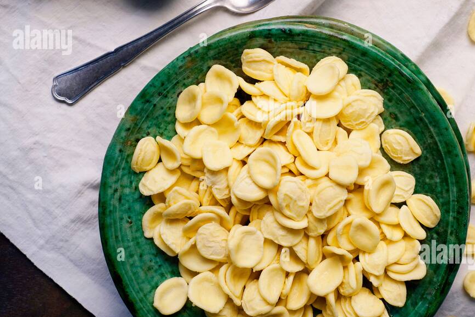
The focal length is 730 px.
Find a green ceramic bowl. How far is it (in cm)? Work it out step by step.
Pixel: (304, 48)
Edges: (98, 213), (456, 127)
Size in the image = sqrt((456 - 98)^2 + (213 - 127)^2) = 368 px
Real size ≈ 20.3 cm
Depth = focal length * real size / size in the image = 730 * 20.3 / 368 = 40.3 cm
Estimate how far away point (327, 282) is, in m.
0.386
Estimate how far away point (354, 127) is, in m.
0.398
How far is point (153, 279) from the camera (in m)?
0.408
